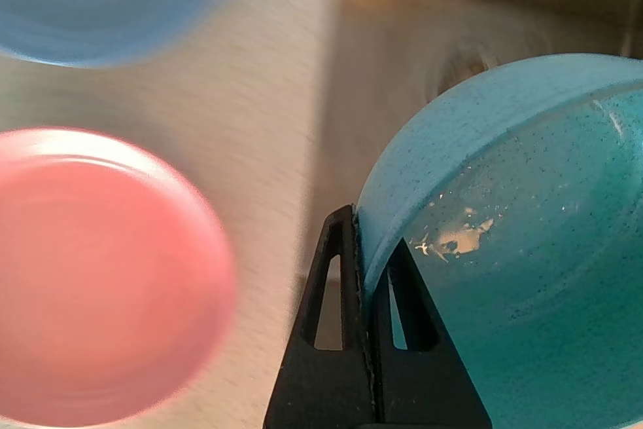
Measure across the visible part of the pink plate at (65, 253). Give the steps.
Actual size ≈ 20.0 cm
Endpoints: (65, 129), (65, 427)
Size in pixels = 427 − 129 = 298 px
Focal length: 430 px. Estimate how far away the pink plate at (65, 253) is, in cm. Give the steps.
Depth = focal length × actual size / size in pixels = 430 × 20.0 / 298 = 28.9 cm
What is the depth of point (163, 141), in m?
0.289
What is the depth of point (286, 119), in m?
0.307
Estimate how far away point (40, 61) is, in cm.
24.0
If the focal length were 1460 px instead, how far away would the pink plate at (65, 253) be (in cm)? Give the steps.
Depth = focal length × actual size / size in pixels = 1460 × 20.0 / 298 = 98.0 cm
